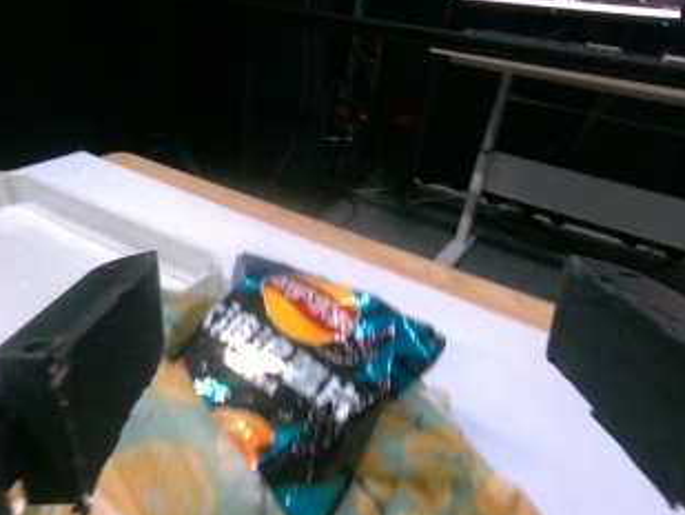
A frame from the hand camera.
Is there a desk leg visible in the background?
Yes, there is.
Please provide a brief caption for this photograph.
Snack packet between gripper jaws
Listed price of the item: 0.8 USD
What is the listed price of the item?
The listed price of the item is 0.8 USD.
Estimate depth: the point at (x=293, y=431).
24.6 centimeters
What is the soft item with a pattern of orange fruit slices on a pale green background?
A patterned cloth
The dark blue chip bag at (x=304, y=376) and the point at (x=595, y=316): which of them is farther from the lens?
the dark blue chip bag at (x=304, y=376)
